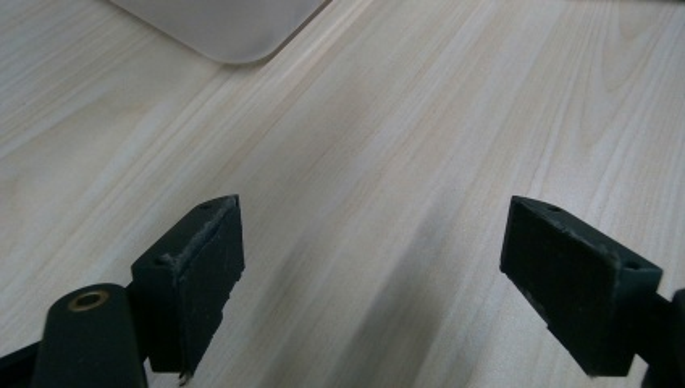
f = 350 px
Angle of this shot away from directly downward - 24 degrees
